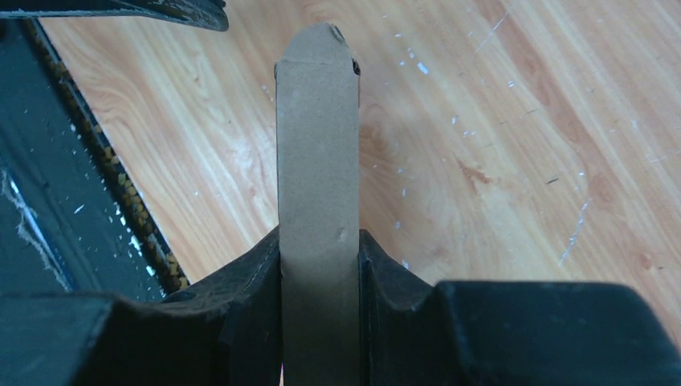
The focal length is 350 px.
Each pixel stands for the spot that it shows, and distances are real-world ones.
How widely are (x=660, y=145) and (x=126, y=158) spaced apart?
1.131 feet

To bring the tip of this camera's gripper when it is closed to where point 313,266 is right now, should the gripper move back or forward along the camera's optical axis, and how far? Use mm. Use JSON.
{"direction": "back", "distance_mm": 42}

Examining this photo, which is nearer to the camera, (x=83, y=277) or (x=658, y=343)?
(x=658, y=343)

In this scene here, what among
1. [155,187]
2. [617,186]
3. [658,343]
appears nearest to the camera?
[658,343]

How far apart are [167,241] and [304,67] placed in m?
0.195

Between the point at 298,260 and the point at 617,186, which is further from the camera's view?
the point at 617,186

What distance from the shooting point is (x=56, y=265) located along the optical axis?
0.831 feet

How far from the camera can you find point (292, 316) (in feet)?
0.352

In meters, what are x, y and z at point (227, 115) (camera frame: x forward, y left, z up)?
(0.235, 0.075, 0.052)

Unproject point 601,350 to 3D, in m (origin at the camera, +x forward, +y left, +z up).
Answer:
(0.030, -0.024, -0.014)

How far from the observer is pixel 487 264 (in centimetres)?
21.6

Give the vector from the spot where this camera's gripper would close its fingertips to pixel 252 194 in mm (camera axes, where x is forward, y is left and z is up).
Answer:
(85, 52, 16)

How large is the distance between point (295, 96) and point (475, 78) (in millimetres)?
154

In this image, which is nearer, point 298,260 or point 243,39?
point 298,260

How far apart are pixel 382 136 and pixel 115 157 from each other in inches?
7.68

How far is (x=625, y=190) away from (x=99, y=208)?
1.151 ft

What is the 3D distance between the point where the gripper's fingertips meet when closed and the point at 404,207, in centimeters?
8.8

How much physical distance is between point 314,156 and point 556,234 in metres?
0.180

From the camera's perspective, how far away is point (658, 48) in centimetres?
19.9

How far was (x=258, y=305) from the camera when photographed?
0.277 feet

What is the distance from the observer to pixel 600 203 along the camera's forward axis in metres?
0.206

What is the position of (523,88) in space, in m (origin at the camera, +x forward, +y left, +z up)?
(0.209, -0.114, 0.063)

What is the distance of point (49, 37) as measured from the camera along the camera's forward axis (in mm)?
251

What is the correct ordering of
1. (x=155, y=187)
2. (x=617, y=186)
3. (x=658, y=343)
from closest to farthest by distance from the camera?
(x=658, y=343), (x=617, y=186), (x=155, y=187)

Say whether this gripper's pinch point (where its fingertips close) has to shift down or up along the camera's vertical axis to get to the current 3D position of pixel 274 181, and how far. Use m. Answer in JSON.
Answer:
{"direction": "up", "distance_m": 0.025}

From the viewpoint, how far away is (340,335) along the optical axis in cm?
10.8

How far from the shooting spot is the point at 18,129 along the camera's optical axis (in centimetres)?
25.5
